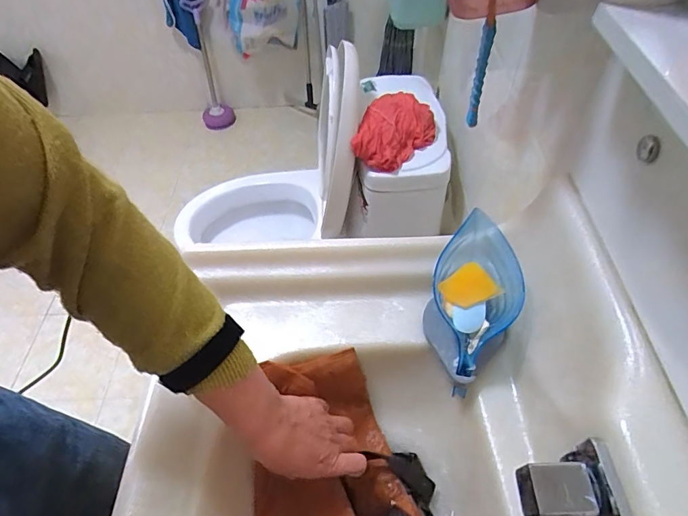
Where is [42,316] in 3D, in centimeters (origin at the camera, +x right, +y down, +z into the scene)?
(-104.6, 20.3, 151.7)

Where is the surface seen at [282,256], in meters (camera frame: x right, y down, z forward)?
(-0.075, -0.001, 0.535)

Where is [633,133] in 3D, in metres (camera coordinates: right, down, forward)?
(0.228, -0.098, 0.345)

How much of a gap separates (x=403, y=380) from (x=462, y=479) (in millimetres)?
128

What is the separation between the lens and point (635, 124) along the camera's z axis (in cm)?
34.2

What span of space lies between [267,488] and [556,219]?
0.420 meters

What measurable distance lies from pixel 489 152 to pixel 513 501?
652mm

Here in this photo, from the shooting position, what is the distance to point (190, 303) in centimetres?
33.3

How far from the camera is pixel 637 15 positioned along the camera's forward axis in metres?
0.229

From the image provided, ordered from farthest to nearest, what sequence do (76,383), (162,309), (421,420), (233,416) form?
(76,383) → (421,420) → (233,416) → (162,309)

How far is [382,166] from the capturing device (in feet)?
2.876

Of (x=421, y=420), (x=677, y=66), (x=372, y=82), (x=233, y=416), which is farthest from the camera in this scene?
(x=372, y=82)

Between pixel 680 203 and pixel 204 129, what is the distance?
6.910 feet

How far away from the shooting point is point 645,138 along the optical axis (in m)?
0.327

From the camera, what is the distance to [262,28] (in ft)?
5.727

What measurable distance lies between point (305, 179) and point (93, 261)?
1043 mm

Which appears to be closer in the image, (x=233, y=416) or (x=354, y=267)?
(x=233, y=416)

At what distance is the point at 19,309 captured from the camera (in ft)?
4.911

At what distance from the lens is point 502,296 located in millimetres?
466

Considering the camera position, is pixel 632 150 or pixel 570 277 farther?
pixel 570 277

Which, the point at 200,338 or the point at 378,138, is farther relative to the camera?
the point at 378,138

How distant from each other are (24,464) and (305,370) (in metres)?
0.308

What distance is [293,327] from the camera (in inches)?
20.83
